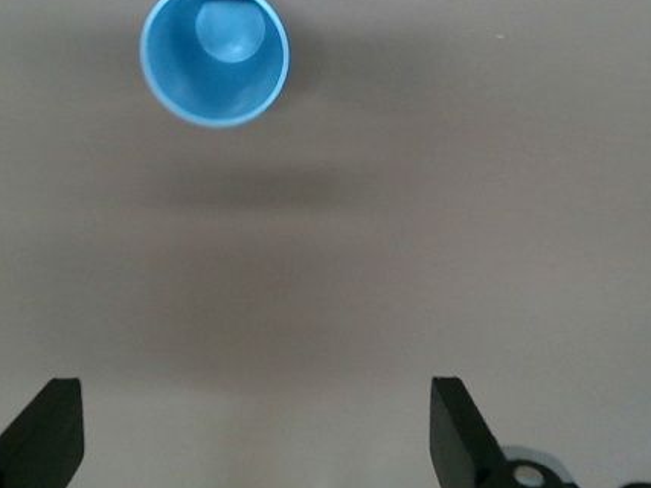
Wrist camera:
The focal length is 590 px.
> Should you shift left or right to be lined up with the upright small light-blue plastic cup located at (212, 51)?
left
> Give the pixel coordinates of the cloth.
Not in the image.
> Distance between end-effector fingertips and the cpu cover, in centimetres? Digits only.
Can't see any cpu cover.
